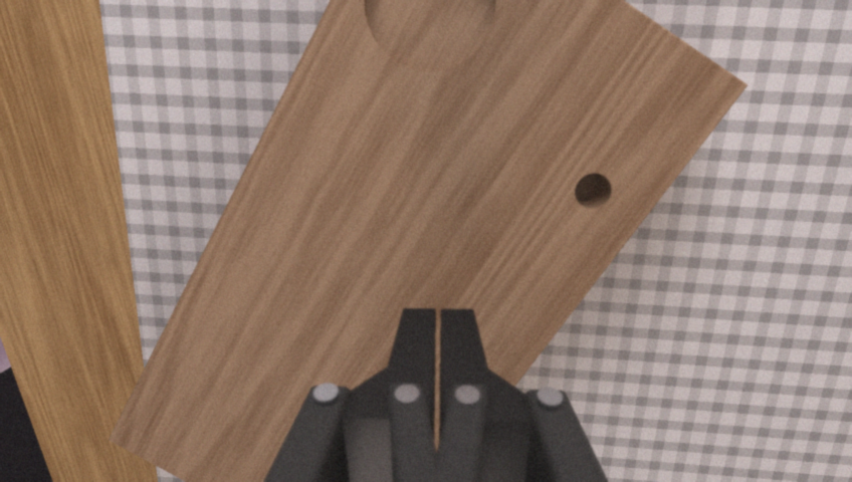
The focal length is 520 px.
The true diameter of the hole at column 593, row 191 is 1 centimetre.
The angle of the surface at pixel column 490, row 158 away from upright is 90°.
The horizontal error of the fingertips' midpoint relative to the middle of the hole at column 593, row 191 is 5 centimetres.
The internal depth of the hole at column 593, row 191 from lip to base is 1 centimetre.
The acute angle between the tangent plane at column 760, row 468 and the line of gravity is 90°.
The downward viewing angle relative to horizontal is 73°.
